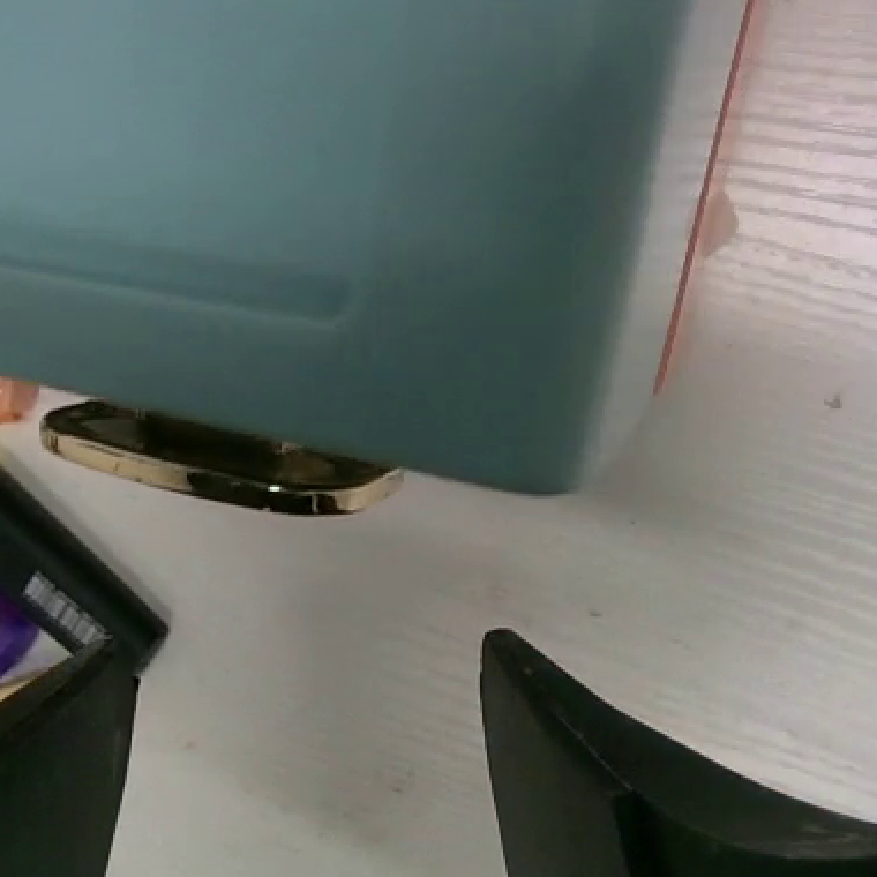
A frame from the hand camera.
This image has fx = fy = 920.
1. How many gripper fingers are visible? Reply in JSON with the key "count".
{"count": 2}
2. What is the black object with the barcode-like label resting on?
A pale, wood-grained surface
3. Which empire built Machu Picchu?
The Inca Empire
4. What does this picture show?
A close view from between two dark gripper fingers of a blue-green object with a shiny gold handle, above a pale, wood-grained surface with a black object at the left.
5. To get my fingers lined up with the gold drawer handle at pixel (x=222, y=462), which way and how far do I move sideways?
left by 7 millimeters
